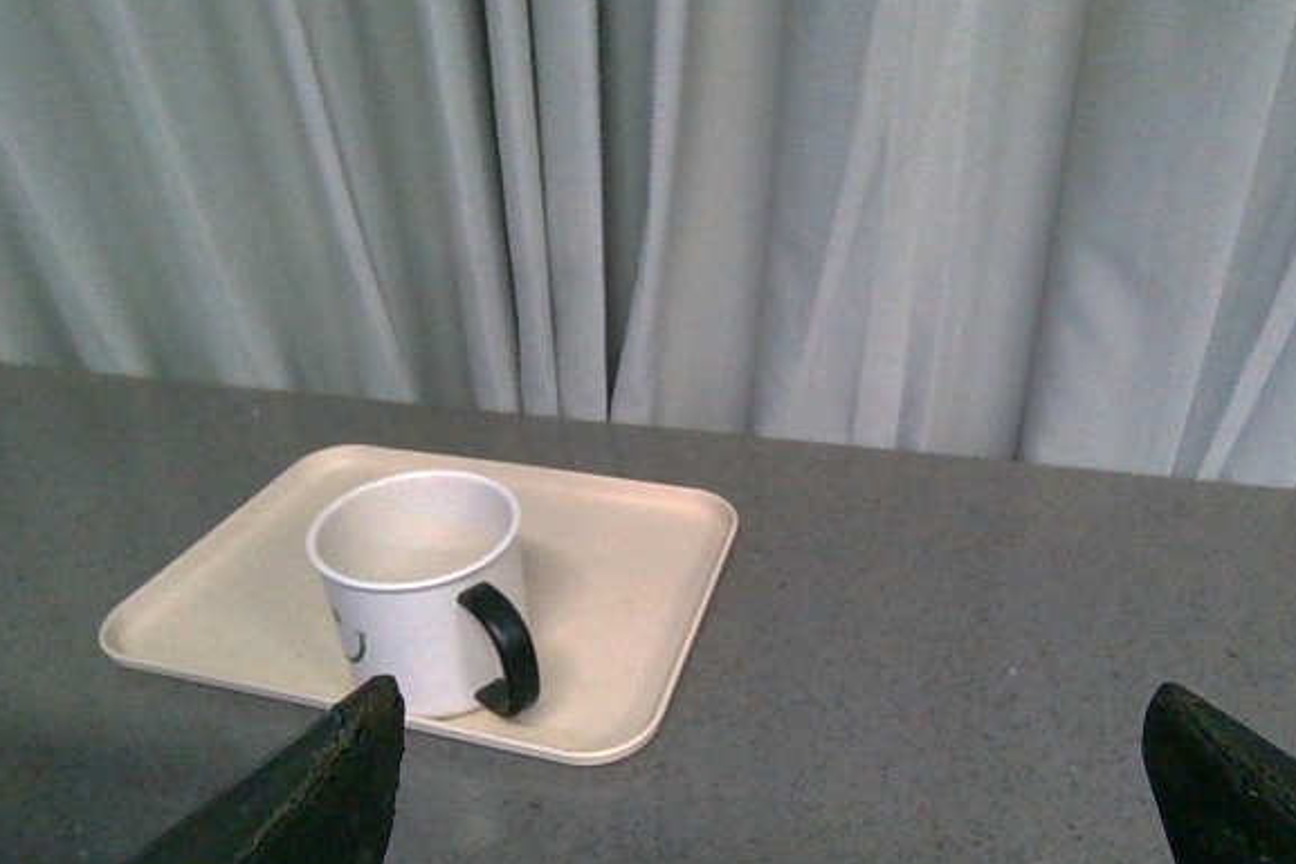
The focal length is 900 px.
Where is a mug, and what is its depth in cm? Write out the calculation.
Position in the image: (414, 553)
Edge pixels: (407, 474), (434, 717)
Size in the image = sqrt((434 - 407)^2 + (717 - 474)^2) = 244 px
Physical size: about 11.9 cm
Depth = focal length * physical size / size in the image = 900 * 11.9 / 244 = 43.9 cm
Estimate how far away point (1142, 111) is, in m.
0.465
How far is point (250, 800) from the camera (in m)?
0.077
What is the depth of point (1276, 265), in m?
0.488
